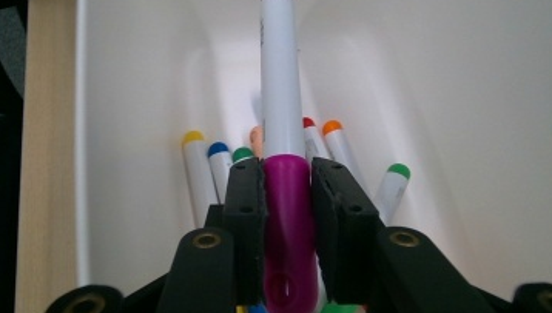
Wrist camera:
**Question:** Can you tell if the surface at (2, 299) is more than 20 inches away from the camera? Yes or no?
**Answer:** no

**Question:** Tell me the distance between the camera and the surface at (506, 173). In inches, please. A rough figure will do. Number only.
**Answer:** 7

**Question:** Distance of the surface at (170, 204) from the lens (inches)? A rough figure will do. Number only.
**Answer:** 8

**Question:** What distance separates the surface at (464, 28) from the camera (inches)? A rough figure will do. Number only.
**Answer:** 7

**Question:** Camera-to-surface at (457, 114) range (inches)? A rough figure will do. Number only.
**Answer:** 8

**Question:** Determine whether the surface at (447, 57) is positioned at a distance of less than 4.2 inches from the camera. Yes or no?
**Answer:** no

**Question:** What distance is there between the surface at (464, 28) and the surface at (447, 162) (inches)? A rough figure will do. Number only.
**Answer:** 3

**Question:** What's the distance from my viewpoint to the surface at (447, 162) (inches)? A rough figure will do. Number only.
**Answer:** 9

